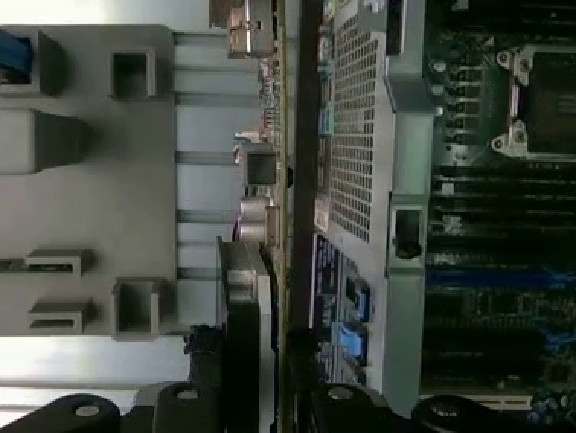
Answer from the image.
excess range of the point at [494, 256] relative to the gpu near [250, 302]:
27.2 centimetres.
measured depth of the point at [499, 157]:
40.9 centimetres.
nearest to cam (the point at [445, 263]|the point at [355, 345]):
The point at [355, 345].
depth of the point at [332, 209]:
35.1 centimetres.
measured depth of the point at [308, 261]:
40.6 centimetres.
the point at [319, 98] range from camera:
39.0 centimetres.
